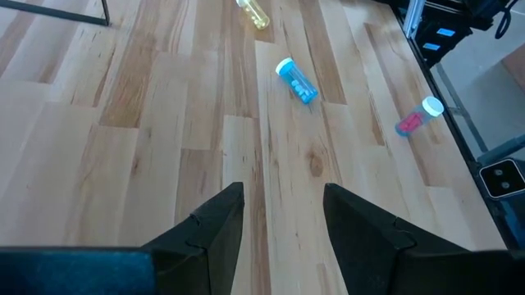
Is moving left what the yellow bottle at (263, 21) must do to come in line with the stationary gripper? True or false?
false

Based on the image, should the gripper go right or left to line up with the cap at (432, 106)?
right

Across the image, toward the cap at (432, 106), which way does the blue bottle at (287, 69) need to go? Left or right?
right

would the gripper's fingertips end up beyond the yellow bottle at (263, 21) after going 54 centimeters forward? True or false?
true

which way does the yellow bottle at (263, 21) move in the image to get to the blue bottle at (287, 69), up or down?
down

